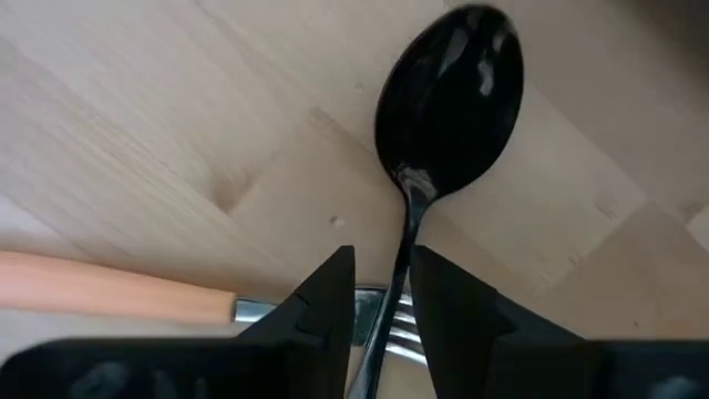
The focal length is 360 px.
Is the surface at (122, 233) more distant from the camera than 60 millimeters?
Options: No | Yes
Yes
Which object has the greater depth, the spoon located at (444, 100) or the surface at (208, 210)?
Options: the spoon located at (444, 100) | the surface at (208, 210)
the surface at (208, 210)
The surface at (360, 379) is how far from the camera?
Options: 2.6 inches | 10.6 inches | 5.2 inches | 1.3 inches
5.2 inches
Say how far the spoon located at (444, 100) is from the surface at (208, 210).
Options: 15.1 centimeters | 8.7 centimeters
8.7 centimeters
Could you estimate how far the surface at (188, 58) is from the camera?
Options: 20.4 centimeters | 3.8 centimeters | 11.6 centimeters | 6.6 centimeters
11.6 centimeters
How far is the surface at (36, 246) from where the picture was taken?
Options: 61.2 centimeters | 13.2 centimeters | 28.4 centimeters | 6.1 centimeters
13.2 centimeters
